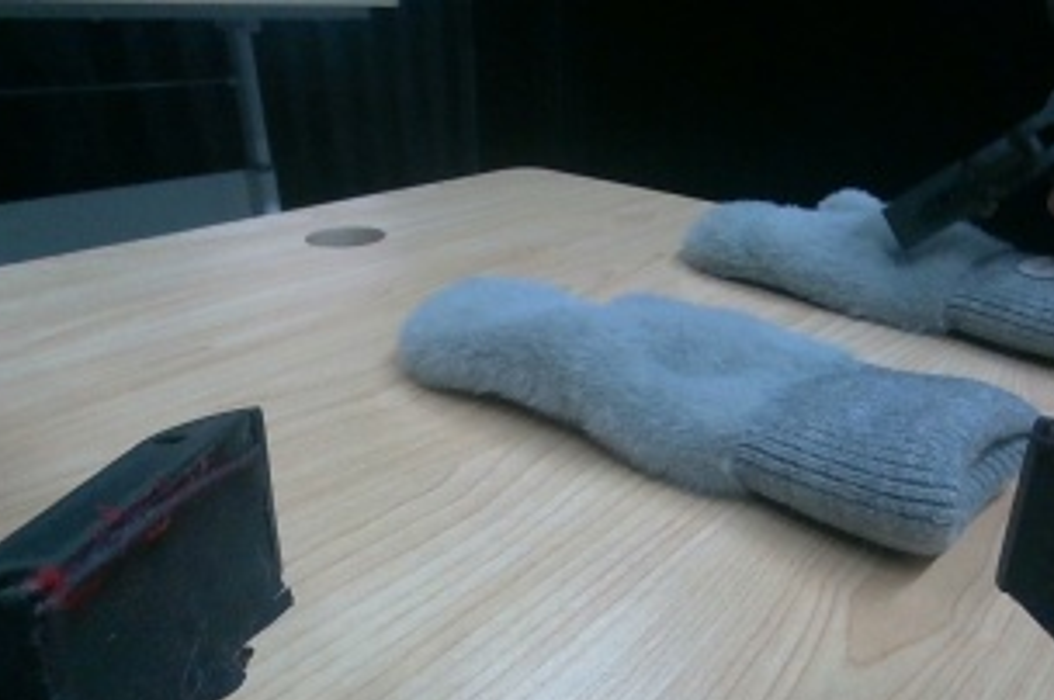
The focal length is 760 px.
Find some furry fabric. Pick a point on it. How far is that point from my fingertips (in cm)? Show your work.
Where the fingertips would meet: pixel (633, 466), depth ≈ 11.4 cm
Furry fabric: pixel (740, 407), depth ≈ 23.3 cm
Ahead = object depth - fingertip depth = 23.3 - 11.4 = 11.9 cm
Right of the fingertips ≈ 4.3 cm
Down from the fingertips ≈ -1.0 cm
Total distance = √(ahead² + right² + down²) = √(11.9² + 4.3² + (-1.0)²) = 12.7 cm
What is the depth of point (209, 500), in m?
0.077
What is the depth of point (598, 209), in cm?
55.4
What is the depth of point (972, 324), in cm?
33.7
